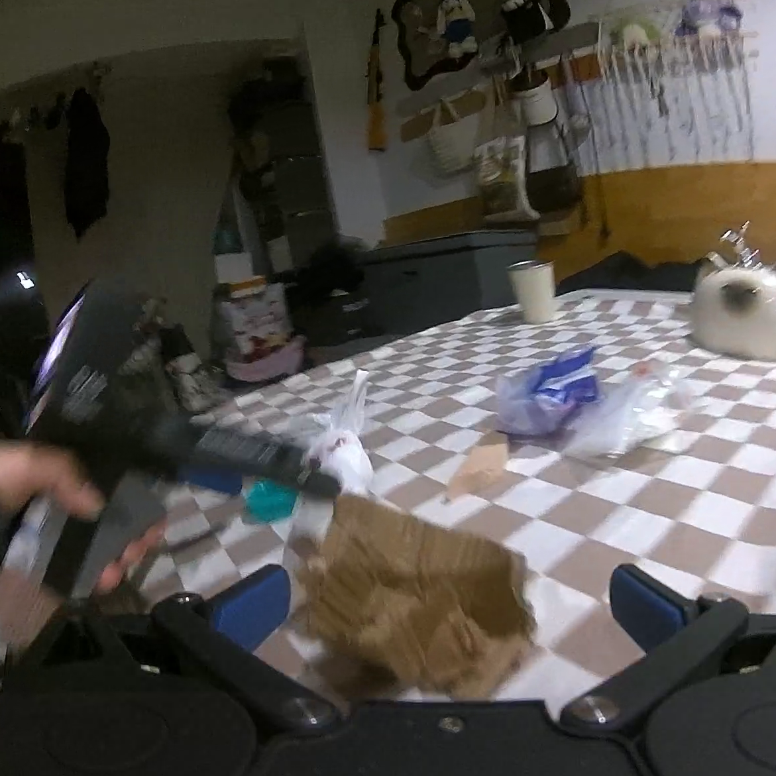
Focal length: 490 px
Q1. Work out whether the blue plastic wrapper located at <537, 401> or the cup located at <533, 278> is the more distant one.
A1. The cup

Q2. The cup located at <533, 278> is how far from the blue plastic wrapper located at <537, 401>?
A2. 0.491 m

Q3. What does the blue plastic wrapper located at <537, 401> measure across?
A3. 0.050 m

